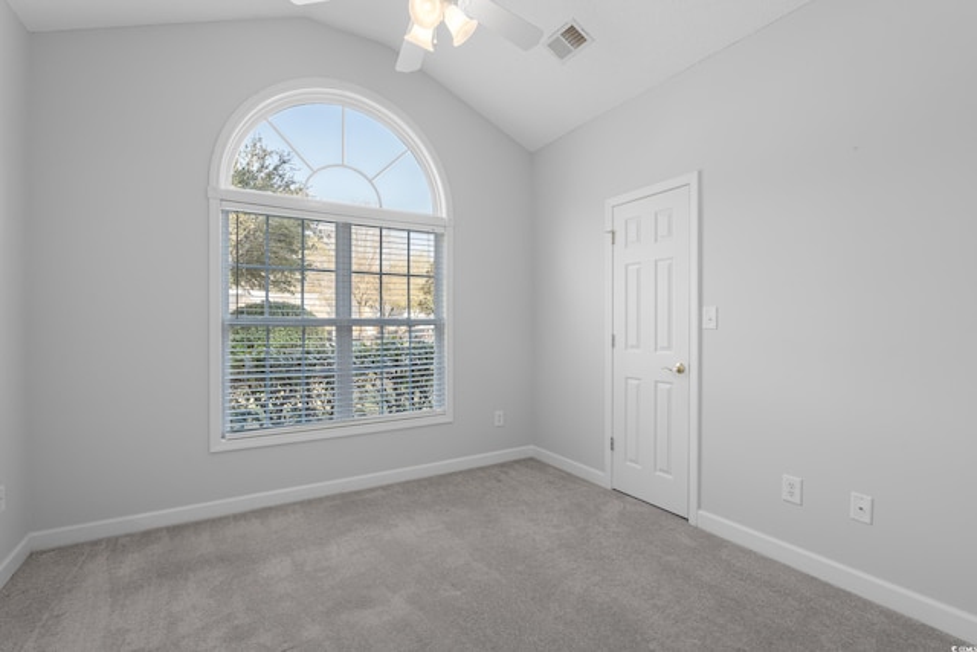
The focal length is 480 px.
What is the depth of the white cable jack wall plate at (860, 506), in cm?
209.4
